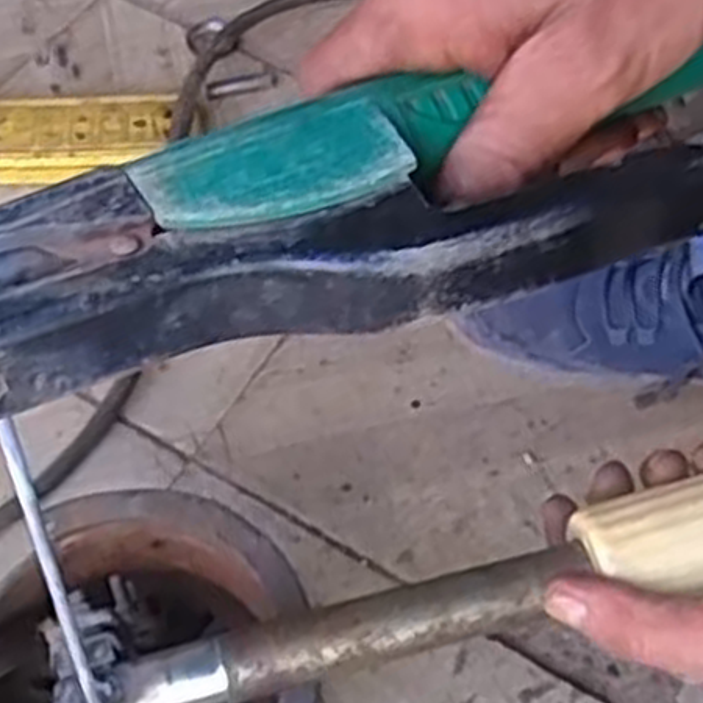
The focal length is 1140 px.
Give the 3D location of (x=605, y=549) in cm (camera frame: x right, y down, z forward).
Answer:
(9.3, 7.2, 42.4)

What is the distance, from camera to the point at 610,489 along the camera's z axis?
0.452 metres

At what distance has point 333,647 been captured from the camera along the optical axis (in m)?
0.414

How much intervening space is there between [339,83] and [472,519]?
1.347 ft

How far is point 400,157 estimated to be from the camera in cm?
27.2

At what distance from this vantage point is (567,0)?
27.0cm

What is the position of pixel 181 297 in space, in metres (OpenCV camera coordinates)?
(-0.038, -0.012, 0.254)

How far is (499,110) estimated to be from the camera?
11.05 inches

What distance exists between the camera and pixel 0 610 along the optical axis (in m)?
0.463

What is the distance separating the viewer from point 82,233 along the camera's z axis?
256 mm

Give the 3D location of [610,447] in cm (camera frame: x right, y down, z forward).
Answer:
(15.4, 5.6, 68.6)

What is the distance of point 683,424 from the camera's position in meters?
0.692

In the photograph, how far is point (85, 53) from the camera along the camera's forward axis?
841mm
